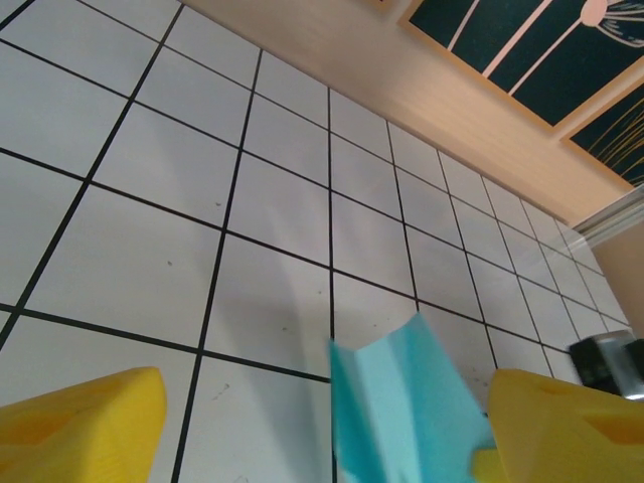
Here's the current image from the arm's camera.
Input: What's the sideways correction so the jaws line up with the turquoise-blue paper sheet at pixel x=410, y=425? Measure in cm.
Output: 5.6 cm to the right
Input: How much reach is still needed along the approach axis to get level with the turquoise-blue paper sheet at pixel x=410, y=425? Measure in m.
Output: 0.109 m
